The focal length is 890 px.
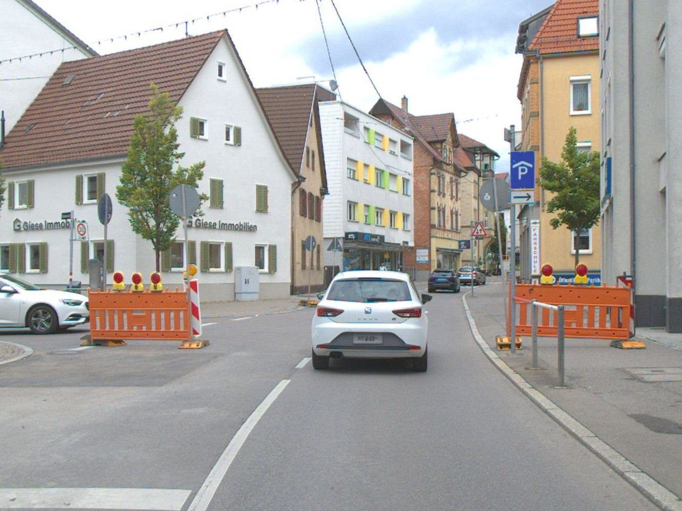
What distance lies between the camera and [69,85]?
4130 centimetres

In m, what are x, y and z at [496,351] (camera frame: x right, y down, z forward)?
(2.72, 1.61, 15.62)

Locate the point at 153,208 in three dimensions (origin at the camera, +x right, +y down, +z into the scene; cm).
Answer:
(-655, -155, 3101)

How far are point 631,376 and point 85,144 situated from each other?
93.6ft

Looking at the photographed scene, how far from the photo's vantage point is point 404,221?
79.9m

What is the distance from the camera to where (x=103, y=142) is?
3564 cm

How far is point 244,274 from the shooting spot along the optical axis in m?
37.7

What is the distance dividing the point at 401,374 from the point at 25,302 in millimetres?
11331

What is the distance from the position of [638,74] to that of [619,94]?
1.97 ft

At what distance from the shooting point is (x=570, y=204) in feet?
115

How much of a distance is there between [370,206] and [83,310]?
165 ft

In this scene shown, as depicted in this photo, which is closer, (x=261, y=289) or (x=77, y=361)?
(x=77, y=361)

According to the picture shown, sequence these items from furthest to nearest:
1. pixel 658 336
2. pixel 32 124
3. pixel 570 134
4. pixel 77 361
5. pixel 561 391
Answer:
pixel 32 124
pixel 570 134
pixel 658 336
pixel 77 361
pixel 561 391

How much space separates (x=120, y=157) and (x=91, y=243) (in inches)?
145

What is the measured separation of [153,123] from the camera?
31.5 m

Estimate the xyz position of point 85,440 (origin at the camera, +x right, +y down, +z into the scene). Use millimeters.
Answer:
(-2250, 1552, 7779)

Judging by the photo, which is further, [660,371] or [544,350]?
[544,350]

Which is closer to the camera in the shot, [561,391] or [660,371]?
[561,391]

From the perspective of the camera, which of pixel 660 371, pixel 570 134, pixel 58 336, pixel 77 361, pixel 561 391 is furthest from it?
pixel 570 134

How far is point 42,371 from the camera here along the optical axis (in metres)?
13.4

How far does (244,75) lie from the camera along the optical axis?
126ft

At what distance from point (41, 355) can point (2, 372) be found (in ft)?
8.75

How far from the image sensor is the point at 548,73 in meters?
42.6
